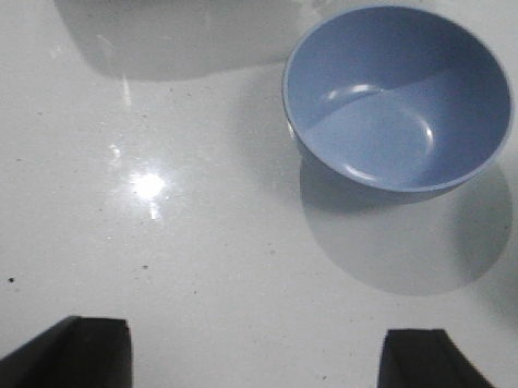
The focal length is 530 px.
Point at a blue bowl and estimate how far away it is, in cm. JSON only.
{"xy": [398, 98], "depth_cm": 36.8}
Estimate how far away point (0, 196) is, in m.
0.341
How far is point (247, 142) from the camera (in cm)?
36.2
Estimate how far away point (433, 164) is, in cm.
34.7
